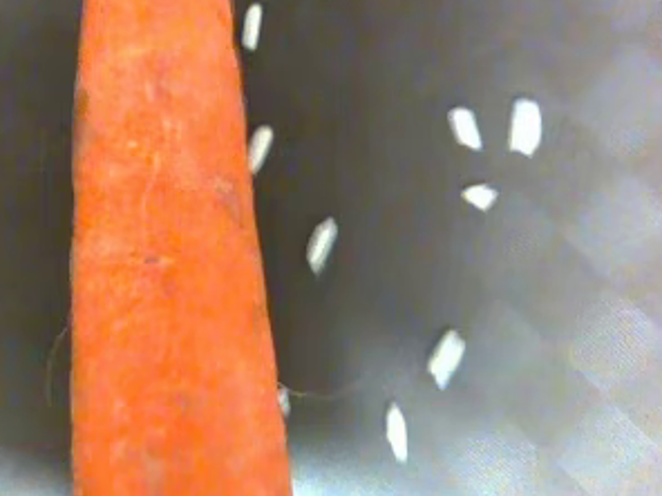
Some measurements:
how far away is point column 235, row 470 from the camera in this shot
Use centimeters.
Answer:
7.4 centimeters
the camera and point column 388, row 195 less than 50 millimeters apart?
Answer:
nope
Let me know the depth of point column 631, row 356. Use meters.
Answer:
0.119 meters
